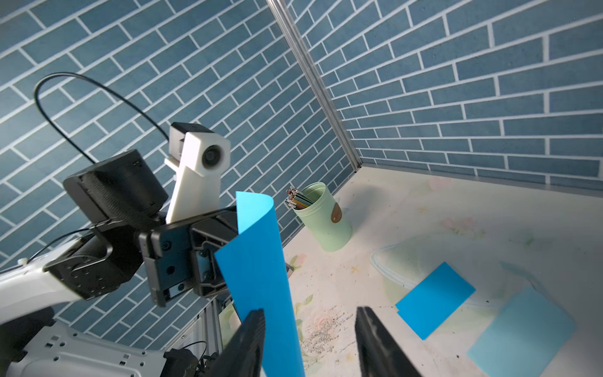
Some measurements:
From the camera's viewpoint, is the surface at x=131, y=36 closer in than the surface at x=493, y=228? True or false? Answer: False
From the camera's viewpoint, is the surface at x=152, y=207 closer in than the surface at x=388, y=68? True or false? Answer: True
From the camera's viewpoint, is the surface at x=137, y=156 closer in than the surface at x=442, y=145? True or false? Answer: True
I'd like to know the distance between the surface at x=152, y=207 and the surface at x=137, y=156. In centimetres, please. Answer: 4.6 cm
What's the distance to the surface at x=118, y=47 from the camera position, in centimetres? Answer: 50.3 cm
